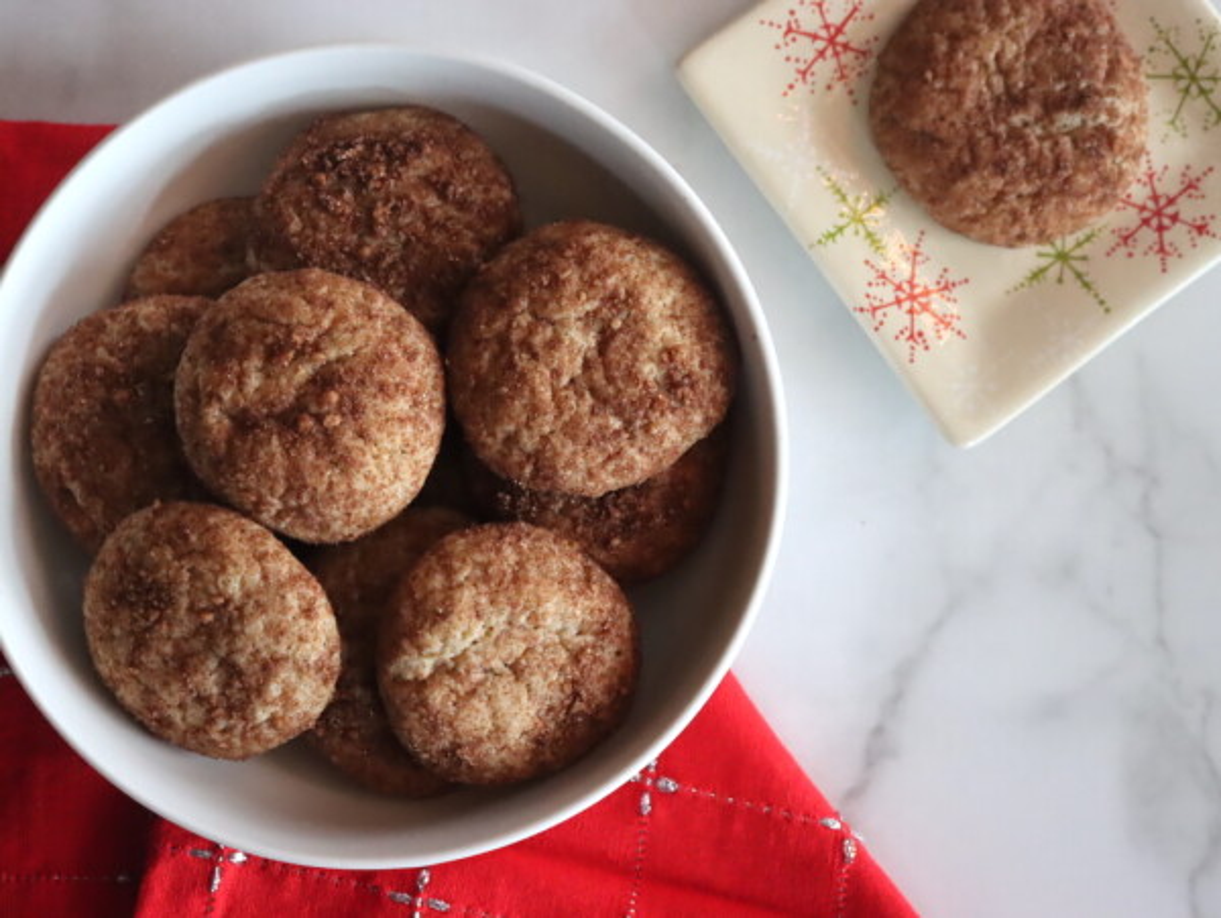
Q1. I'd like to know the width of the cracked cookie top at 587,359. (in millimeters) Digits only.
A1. 73

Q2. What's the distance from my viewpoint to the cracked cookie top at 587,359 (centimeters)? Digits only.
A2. 47.4

